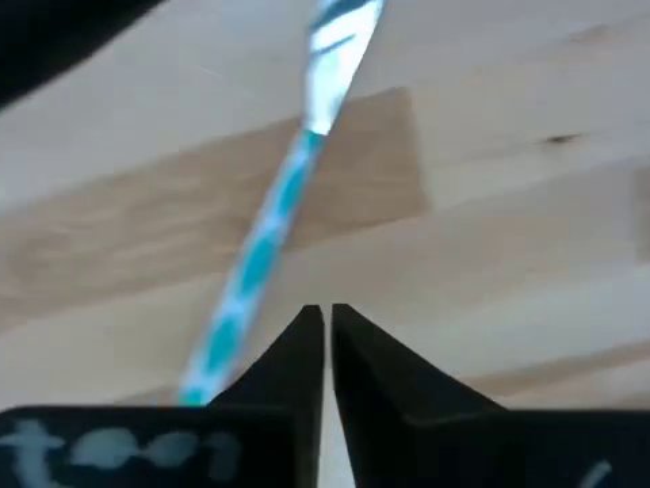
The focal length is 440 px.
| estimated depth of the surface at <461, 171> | 0.165 meters |
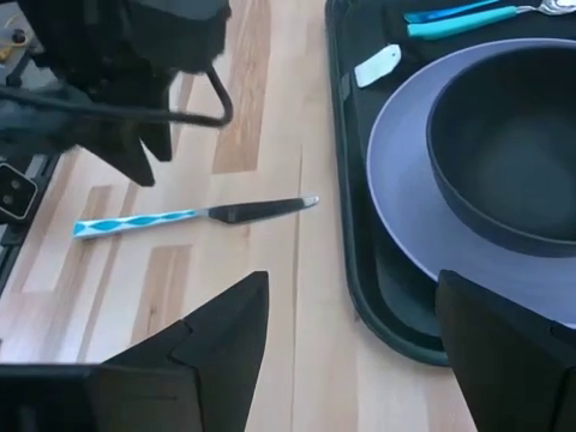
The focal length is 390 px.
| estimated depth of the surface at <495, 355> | 0.074 meters |
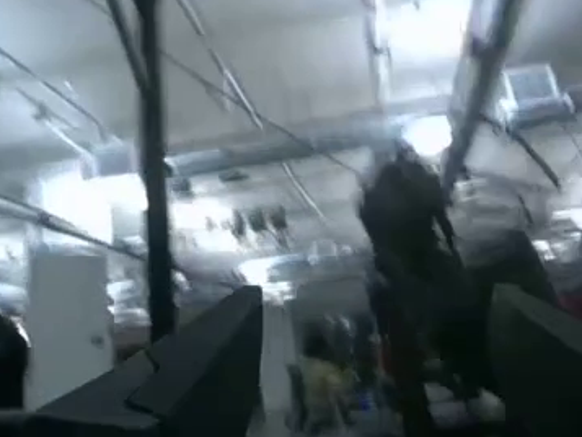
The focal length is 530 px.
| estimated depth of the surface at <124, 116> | 3.208 meters |
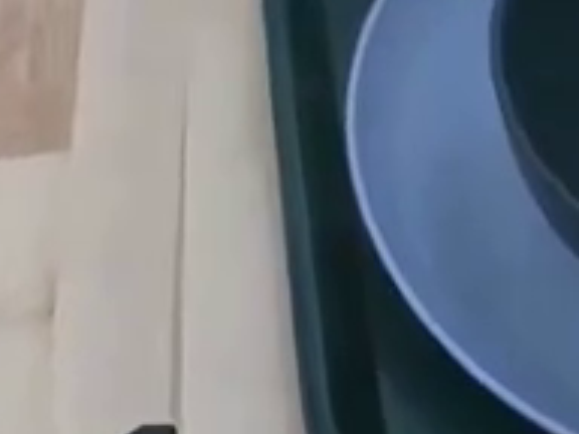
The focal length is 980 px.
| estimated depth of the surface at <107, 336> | 0.323 meters |
